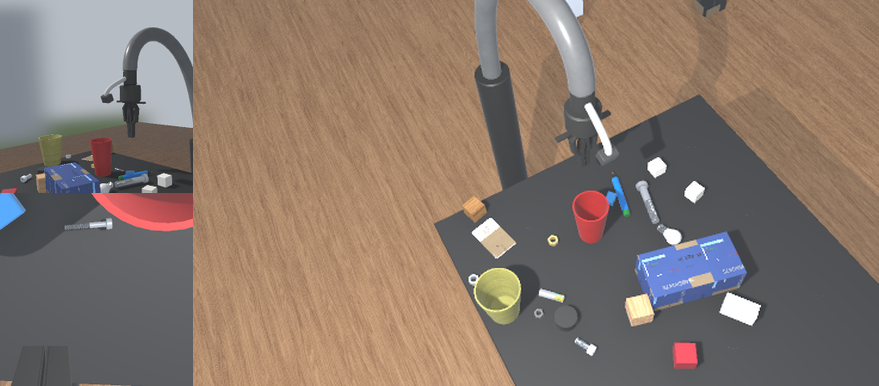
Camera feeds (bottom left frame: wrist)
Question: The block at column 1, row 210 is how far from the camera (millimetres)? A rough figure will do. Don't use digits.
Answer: Two hundred eight millimetres

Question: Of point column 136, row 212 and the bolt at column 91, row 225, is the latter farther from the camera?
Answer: Yep

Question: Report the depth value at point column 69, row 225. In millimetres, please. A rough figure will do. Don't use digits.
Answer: Two hundred twenty-six millimetres

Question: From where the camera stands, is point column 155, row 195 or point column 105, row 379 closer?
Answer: Point column 155, row 195

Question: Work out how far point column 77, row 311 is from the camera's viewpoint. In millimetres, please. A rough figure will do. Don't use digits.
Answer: Two hundred fifty-six millimetres

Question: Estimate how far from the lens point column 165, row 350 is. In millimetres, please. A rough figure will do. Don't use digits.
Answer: Two hundred seventy-eight millimetres

